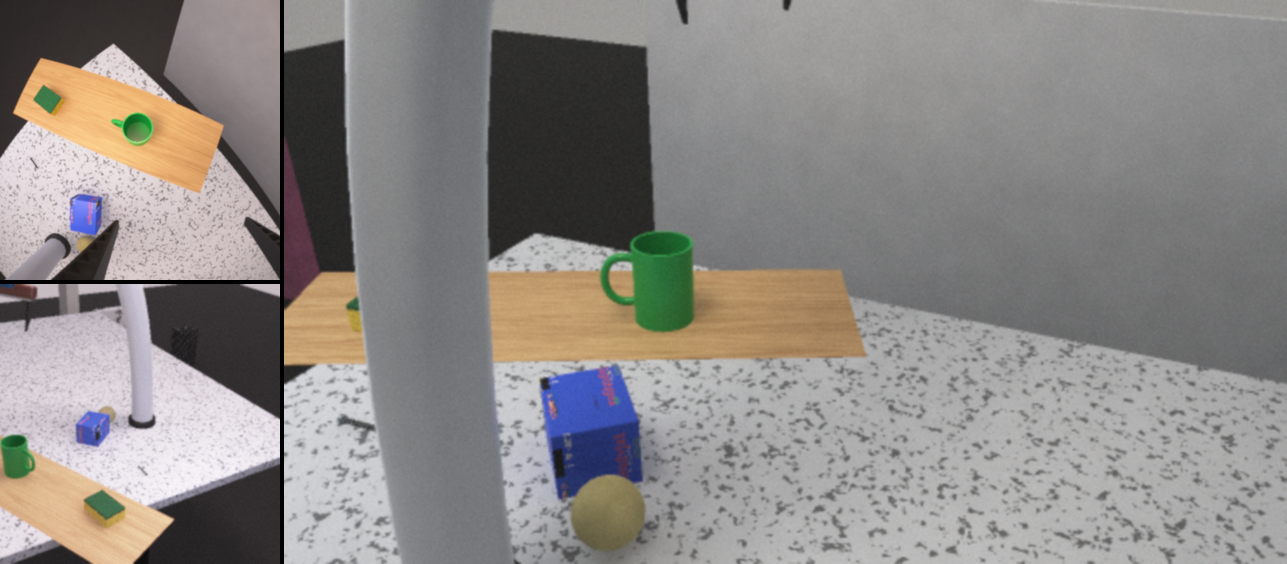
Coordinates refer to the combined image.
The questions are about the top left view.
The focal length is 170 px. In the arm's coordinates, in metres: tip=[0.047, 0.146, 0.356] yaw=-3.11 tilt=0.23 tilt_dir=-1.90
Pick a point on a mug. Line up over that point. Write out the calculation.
Mug: at (135, 128)
Where the gripper would land: (152, 175)
Offset right in the picture ≈ -0.050 m
Offset up in the picture ≈ 0.129 m
Picture right, in the arm's axes = (cos(yaw), sin(yaw)) = (cos(-3.11), sin(-3.11)) = (-1.000, -0.032)
Picture up, in the arm's axes = (-sin(yaw), cos(yaw)) = (0.032, -1.000)
Move = offset right × picture right + offset up × picture up = -0.050 × (-1.000, -0.032) + 0.129 × (0.032, -1.000) = (0.054, -0.127) m
Target = tip + move = (0.047, 0.146) + (0.054, -0.127) = (0.101, 0.019) m
Length of the move = √(0.054² + (-0.127)²) = 0.138 m
Lined up to begin with (within 0.02 m)? 0.138 ≥ 0.02, so no
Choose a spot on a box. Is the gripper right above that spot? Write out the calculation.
Box: at (85, 213)
Where the gripper would land: (152, 175)
Offset right in the picture ≈ -0.171 m
Offset up in the picture ≈ -0.096 m
Picture right, in the arm's axes = (cos(yaw), sin(yaw)) = (cos(-3.11), sin(-3.11)) = (-1.000, -0.032)
Picture up, in the arm's axes = (-sin(yaw), cos(yaw)) = (0.032, -1.000)
Move = offset right × picture right + offset up × picture up = -0.171 × (-1.000, -0.032) + (-0.096) × (0.032, -1.000) = (0.168, 0.101) m
Target = tip + move = (0.047, 0.146) + (0.168, 0.101) = (0.215, 0.247) m
Length of the move = √(0.168² + 0.101²) = 0.196 m
Lined up (within 0.02 m)? 0.196 ≥ 0.02, so no
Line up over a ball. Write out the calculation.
Ball: at (84, 242)
Where the gripper would land: (152, 175)
Offset right in the picture ≈ -0.189 m
Offset up in the picture ≈ -0.190 m
Picture right, in the arm's axes = (cos(yaw), sin(yaw)) = (cos(-3.11), sin(-3.11)) = (-1.000, -0.032)
Picture up, in the arm's axes = (-sin(yaw), cos(yaw)) = (0.032, -1.000)
Move = offset right × picture right + offset up × picture up = -0.189 × (-1.000, -0.032) + (-0.190) × (0.032, -1.000) = (0.183, 0.196) m
Target = tip + move = (0.047, 0.146) + (0.183, 0.196) = (0.230, 0.342) m
Length of the move = √(0.183² + 0.196²) = 0.268 m
Lined up to begin with (within 0.02 m)? 0.268 ≥ 0.02, so no
